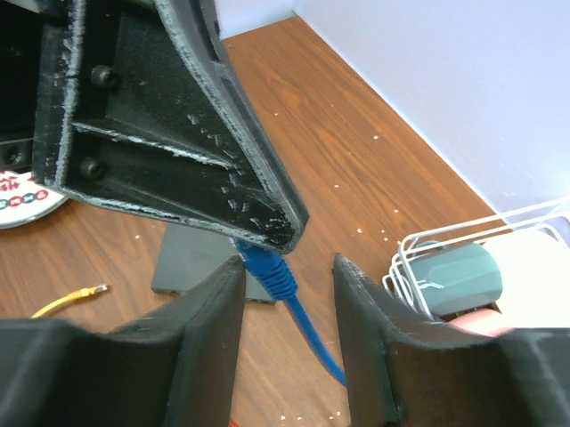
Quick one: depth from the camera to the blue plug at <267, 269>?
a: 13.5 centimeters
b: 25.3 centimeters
a

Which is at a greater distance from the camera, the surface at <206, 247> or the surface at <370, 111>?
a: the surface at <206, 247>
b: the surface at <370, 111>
b

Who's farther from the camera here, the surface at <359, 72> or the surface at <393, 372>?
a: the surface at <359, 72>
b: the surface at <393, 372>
a

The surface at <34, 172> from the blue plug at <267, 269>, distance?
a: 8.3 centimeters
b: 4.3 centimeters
a

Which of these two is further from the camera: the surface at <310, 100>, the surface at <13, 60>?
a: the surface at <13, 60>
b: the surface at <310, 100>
b

